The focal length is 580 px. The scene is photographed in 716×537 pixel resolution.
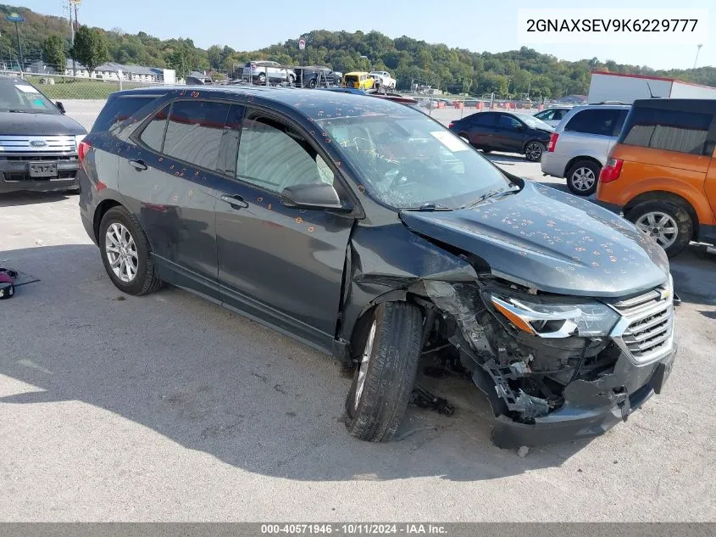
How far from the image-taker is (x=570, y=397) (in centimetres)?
287

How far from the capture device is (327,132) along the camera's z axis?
12.2 feet

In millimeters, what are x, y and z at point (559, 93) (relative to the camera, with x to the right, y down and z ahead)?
(24205, -20950, 69375)

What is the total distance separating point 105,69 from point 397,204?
76.8 m

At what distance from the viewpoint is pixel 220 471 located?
3002 millimetres

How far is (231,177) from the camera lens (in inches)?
161

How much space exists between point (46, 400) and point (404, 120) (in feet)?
10.2

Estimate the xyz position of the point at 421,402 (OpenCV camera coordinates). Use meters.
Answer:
(0.40, 0.83, 3.60)

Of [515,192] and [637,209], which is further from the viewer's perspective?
[637,209]

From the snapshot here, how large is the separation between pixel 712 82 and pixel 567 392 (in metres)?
70.9

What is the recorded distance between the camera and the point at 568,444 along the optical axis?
3.35 metres

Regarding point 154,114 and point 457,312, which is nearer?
point 457,312

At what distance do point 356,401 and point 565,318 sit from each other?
128 centimetres

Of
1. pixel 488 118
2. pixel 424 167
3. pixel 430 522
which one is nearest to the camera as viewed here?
pixel 430 522

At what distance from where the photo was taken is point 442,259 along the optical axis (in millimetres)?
3088

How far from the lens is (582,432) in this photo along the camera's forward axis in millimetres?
2934

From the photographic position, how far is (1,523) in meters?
2.59

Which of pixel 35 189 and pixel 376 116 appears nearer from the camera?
pixel 376 116

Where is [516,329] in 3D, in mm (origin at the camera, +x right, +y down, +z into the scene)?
(783, 302, 2857)

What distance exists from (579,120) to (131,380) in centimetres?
1045

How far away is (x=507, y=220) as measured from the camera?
346 cm

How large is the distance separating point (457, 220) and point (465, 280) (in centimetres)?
48

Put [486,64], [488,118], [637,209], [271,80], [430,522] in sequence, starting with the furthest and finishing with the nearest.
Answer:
1. [486,64]
2. [271,80]
3. [488,118]
4. [637,209]
5. [430,522]
